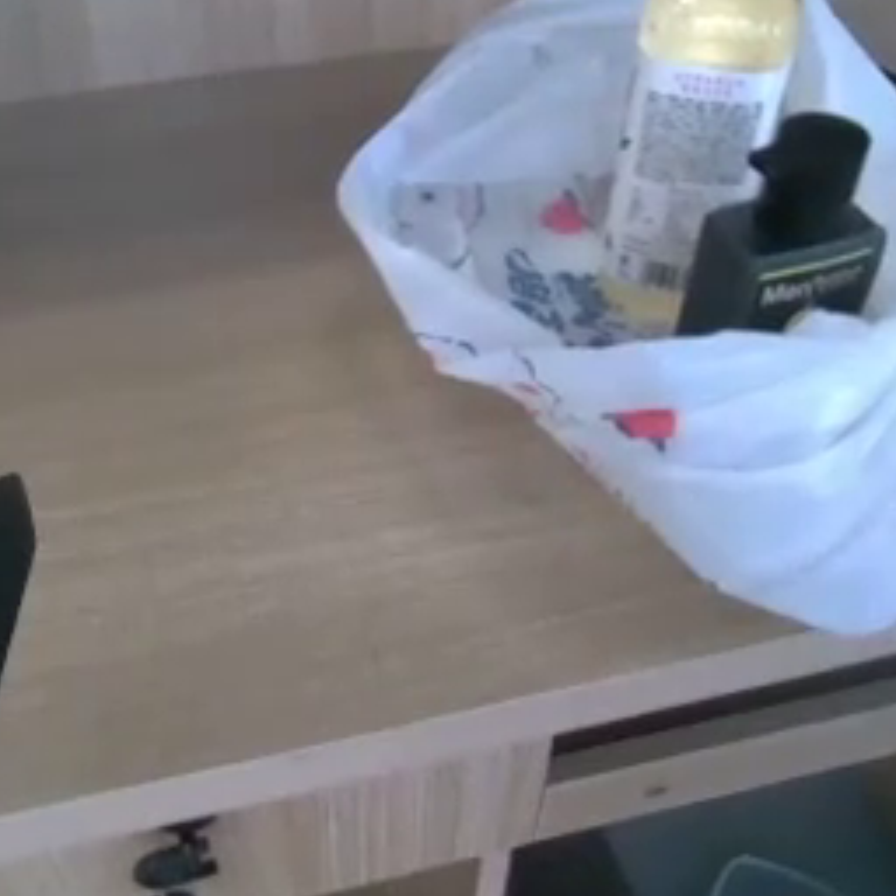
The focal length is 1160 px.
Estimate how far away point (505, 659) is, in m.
0.41
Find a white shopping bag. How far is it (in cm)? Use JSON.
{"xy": [757, 435], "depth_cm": 36.4}
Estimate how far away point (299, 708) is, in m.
0.39
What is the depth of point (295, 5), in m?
0.64
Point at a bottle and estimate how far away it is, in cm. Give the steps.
Position in the image: (789, 260)
Endpoints: (714, 213), (880, 257)
Size in pixels = √((880 - 714)² + (257 - 213)²) = 172 px
Physical size ≈ 6.0 cm
Distance = focal length · physical size / size in pixels = 1160 · 6.0 / 172 = 40.5 cm
